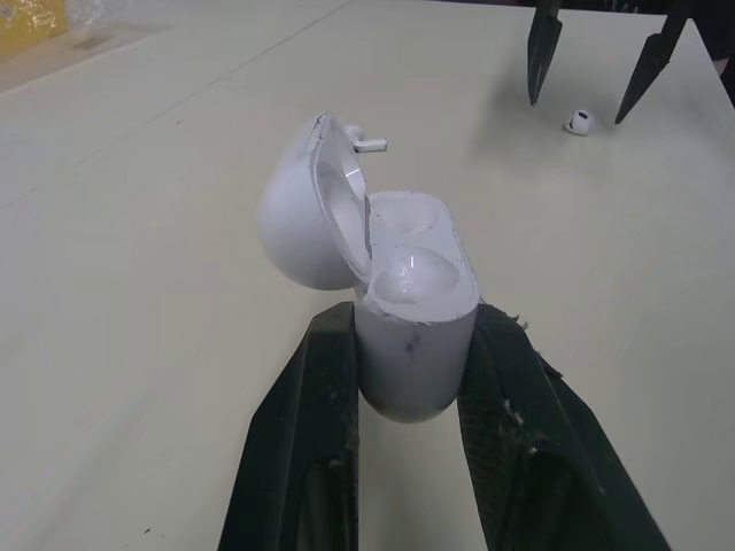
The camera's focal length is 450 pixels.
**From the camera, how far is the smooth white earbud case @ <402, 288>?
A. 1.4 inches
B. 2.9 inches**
B.

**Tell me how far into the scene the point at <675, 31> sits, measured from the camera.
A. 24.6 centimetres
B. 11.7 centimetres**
A.

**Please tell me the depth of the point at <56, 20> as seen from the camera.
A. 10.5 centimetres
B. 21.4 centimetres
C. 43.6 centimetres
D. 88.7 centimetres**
C.

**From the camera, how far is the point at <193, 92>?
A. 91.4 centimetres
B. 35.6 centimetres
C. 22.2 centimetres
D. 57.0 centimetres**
B.

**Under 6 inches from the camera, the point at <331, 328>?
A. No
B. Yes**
B.

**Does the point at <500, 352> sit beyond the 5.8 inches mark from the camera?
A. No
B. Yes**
A.

